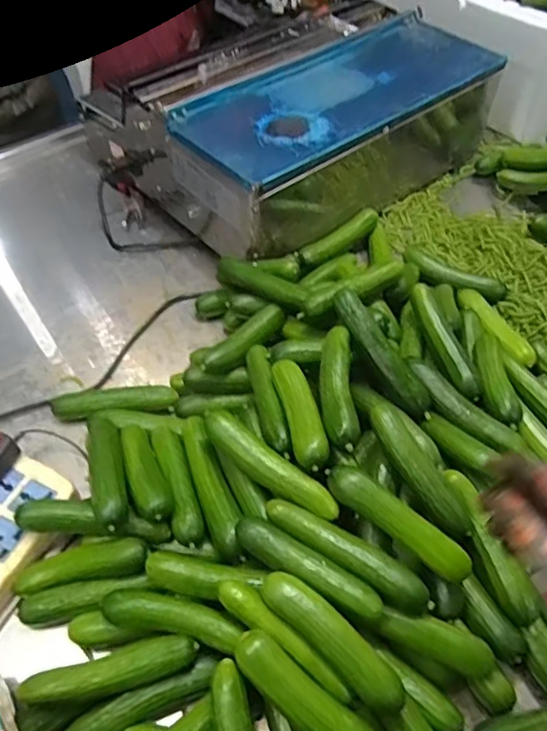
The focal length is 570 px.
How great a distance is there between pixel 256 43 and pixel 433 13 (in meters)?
0.35

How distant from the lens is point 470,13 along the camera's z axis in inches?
35.49

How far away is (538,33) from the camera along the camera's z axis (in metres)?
0.84

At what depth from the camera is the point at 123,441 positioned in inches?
21.67

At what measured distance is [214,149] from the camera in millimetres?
664

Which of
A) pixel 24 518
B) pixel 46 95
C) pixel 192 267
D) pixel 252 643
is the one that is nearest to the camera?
pixel 252 643

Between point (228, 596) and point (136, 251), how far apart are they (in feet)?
1.70

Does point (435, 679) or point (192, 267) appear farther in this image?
point (192, 267)

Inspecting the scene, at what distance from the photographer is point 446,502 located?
482mm

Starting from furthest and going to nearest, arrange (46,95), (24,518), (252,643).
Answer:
(46,95)
(24,518)
(252,643)

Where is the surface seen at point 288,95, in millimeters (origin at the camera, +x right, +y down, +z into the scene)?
(19, -347, 727)

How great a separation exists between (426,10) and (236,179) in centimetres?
57.8

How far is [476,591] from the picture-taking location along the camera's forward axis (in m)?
0.48

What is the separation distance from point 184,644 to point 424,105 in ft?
2.28

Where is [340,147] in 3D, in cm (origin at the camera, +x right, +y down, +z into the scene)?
(8.1, -26.2, 68.1)

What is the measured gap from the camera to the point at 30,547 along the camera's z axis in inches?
20.22

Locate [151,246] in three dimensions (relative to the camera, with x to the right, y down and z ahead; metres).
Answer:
(-0.173, -0.169, 0.805)

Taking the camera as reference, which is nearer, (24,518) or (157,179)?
(24,518)

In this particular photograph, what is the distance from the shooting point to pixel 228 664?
421 millimetres

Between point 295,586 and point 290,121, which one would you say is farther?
point 290,121

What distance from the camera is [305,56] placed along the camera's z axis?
0.80 meters

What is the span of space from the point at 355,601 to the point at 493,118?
0.90 m

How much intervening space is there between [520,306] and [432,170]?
0.32 m
